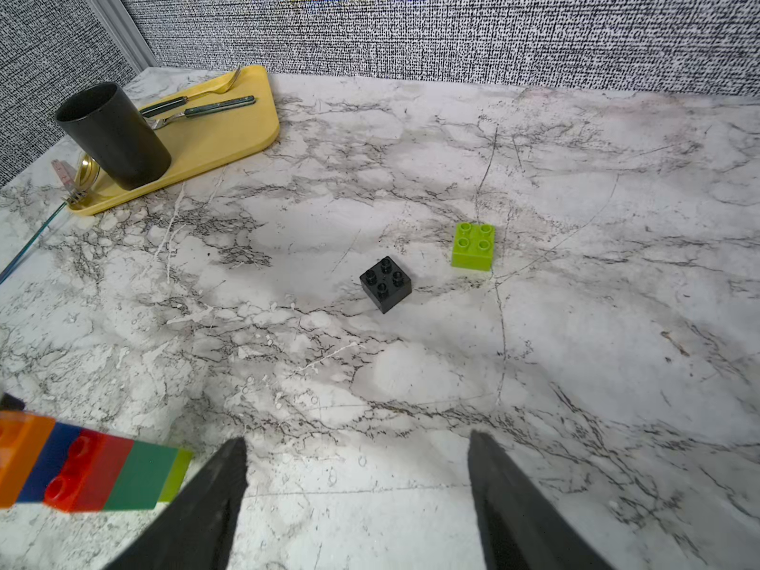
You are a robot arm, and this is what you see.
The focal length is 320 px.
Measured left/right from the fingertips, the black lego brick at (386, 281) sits 24 millimetres right.
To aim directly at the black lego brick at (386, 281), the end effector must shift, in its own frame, down.
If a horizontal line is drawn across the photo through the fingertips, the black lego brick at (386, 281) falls above it.
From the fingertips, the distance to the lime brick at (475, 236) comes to 220 millimetres.
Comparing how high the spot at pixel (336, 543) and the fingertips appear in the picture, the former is lower.
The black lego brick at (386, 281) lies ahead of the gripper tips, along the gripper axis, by 175 millimetres.
